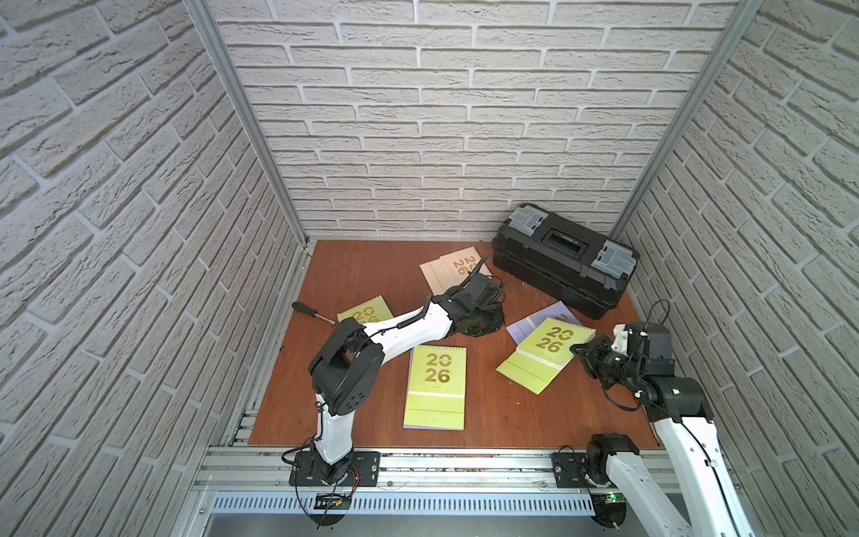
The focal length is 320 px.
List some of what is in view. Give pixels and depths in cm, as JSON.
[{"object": "black plastic toolbox", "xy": [584, 270], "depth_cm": 92.8}, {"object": "black handled screwdriver", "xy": [300, 306], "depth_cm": 103.0}]
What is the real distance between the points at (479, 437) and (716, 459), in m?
0.486
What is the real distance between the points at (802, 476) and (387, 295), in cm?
101.2
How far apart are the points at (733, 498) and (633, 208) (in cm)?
91.2
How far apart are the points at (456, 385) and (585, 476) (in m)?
0.356
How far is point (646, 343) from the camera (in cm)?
55.3
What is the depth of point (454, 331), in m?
0.663
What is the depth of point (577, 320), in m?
1.005
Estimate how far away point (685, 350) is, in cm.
89.9
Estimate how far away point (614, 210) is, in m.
1.179
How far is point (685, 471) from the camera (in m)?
0.452
